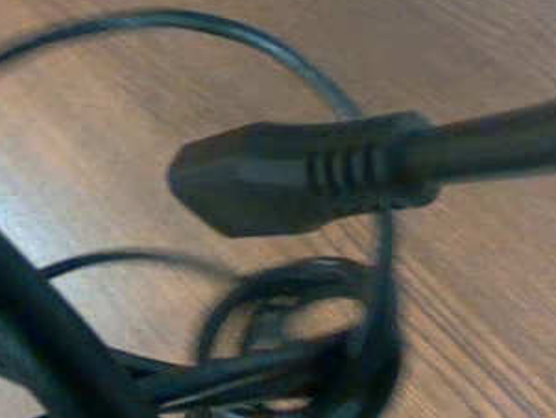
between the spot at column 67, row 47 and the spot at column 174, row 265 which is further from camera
the spot at column 67, row 47
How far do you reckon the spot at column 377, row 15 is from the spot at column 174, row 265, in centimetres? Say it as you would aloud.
twenty-one centimetres
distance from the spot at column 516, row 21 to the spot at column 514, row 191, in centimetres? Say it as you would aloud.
eleven centimetres
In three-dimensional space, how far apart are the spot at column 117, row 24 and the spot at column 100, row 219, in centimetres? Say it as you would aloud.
fifteen centimetres
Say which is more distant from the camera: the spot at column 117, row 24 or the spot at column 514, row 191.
the spot at column 117, row 24
